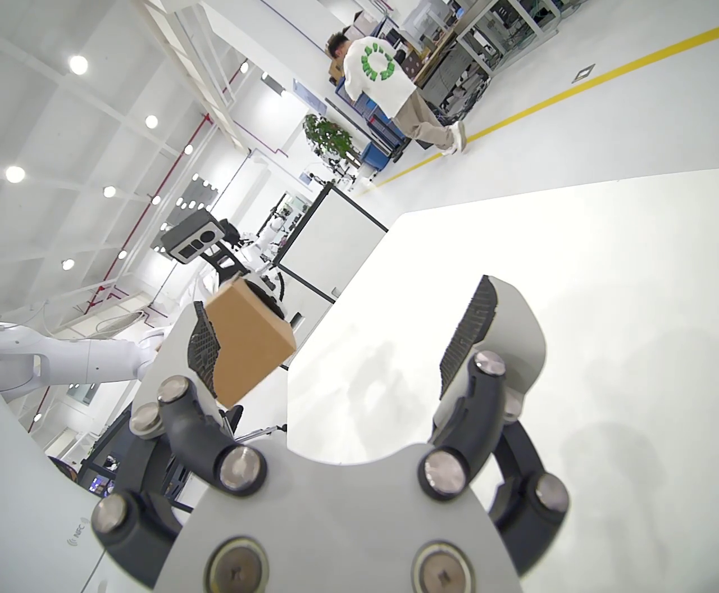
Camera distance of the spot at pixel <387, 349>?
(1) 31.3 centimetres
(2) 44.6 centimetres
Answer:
2
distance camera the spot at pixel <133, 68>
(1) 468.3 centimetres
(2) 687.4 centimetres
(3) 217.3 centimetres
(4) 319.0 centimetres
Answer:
4
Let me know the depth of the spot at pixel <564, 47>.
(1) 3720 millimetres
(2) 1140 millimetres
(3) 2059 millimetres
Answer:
3
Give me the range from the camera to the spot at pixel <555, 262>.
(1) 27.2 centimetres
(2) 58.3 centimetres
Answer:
1
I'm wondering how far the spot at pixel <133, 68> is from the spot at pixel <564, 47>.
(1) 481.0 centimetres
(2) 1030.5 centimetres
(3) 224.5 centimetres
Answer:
1
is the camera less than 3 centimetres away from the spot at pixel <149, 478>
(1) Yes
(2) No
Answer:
2
